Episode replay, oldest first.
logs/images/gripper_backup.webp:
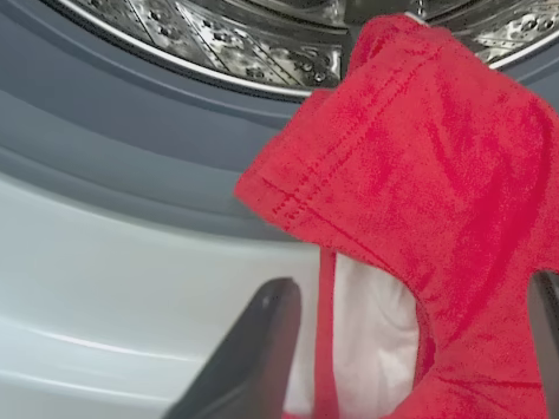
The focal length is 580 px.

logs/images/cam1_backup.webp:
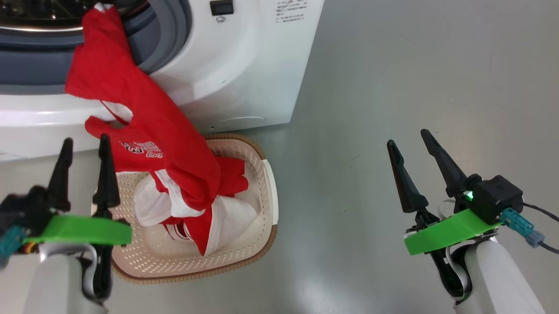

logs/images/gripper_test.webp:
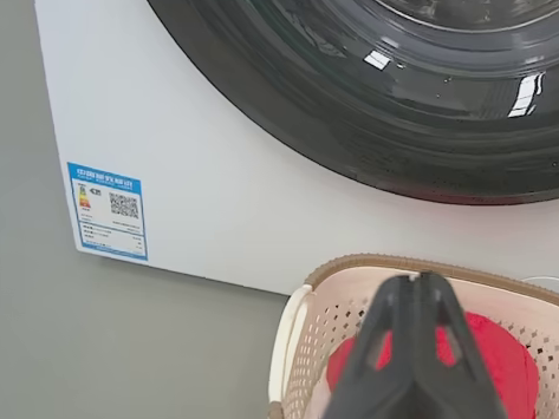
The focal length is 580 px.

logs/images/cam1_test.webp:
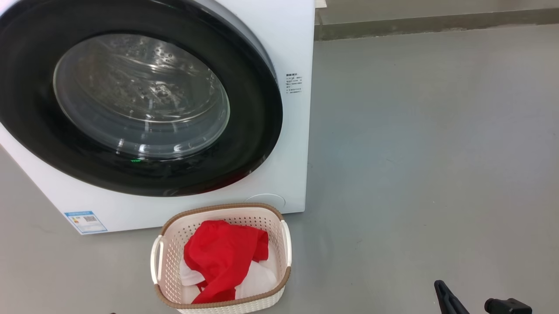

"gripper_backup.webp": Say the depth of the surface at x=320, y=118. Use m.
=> 0.170
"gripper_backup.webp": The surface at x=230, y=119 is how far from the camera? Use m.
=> 0.210
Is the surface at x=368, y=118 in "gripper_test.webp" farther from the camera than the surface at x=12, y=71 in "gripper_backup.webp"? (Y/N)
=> Y.
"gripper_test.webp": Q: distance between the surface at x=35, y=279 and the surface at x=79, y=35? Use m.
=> 0.275
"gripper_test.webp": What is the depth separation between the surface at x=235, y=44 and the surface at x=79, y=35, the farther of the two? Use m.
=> 0.062
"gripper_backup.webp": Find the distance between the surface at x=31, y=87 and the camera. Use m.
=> 0.175
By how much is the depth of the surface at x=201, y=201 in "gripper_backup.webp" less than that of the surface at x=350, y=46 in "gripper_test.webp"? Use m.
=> 0.217
